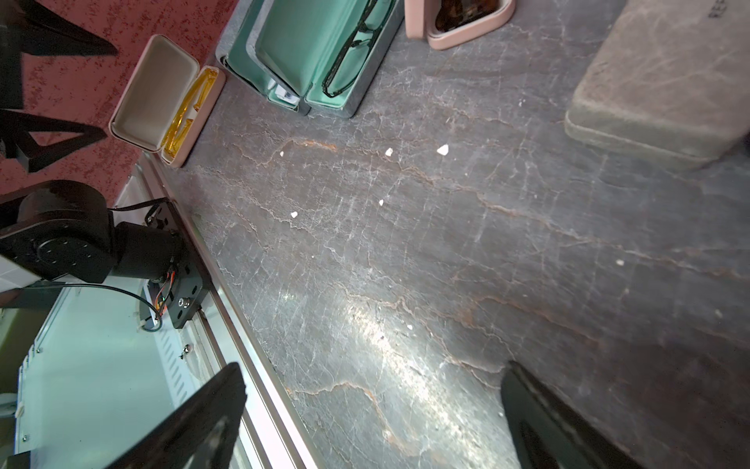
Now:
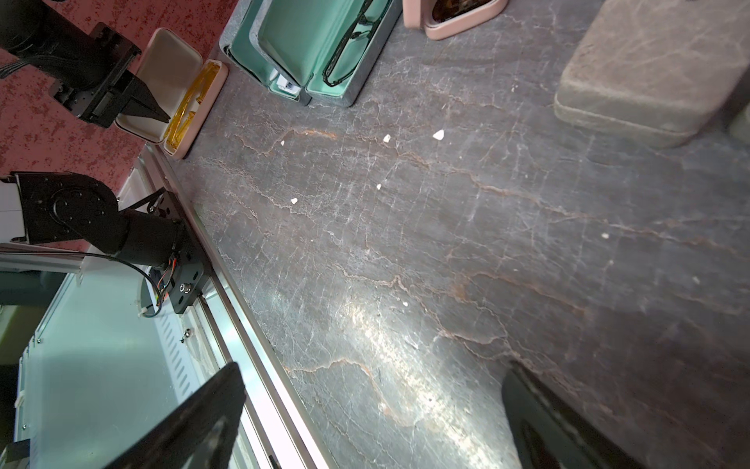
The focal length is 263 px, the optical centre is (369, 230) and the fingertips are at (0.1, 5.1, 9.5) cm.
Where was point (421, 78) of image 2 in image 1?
[424, 89]
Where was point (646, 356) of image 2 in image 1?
[665, 393]
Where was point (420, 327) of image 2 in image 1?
[425, 352]
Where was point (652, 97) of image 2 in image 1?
[672, 121]
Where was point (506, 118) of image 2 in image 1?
[513, 134]
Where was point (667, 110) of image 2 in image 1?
[688, 135]
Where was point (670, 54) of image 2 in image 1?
[692, 75]
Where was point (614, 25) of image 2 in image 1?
[630, 42]
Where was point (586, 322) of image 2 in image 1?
[600, 354]
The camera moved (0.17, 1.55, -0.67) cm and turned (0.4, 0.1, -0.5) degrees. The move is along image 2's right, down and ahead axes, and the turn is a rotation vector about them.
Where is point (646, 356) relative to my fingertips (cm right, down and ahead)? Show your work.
In image 1: (665, 393)
Lens distortion: small
With the camera's turn undone = (665, 393) rotated by (-0.4, -0.1, 0.5) degrees = (664, 398)
Disparity in y = 398 - 356 = 42 px
Pixels from centre = 398 - 230 = 168 px
Depth = (focal length · move down - pixels from centre · move ahead) / disparity = (263 · 1.55 - 168 · (-0.67)) / 42 = (407.65 - (-112.56)) / 42 = 520.21 / 42 = 12.4 cm
Right of the camera ≈ 13.1 cm
Down from the camera ≈ 5.6 cm
From the fingertips = (right, down, depth) - fingertips = (13.1, 5.6, 12.4) - (0.1, 5.1, 9.5) = (13.0, 0.5, 2.9) cm
Between the fingers? no
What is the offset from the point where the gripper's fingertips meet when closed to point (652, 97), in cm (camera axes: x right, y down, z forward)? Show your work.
In image 1: (672, 121)
Lens distortion: small
With the camera's turn undone = (672, 121) rotated by (-0.4, -0.1, 0.5) degrees = (671, 126)
Disparity in y = 126 - 97 = 29 px
Pixels from centre = 126 - 230 = -104 px
Depth = (focal length · move down - pixels from centre · move ahead) / disparity = (263 · 1.55 - (-104) · (-0.67)) / 29 = (407.65 - 69.68) / 29 = 337.97 / 29 = 11.7 cm
Right of the camera ≈ 12.6 cm
Down from the camera ≈ -5.5 cm
From the fingertips = (right, down, depth) - fingertips = (12.6, -5.5, 11.7) - (0.1, 5.1, 9.5) = (12.5, -10.6, 2.2) cm
Between the fingers? no
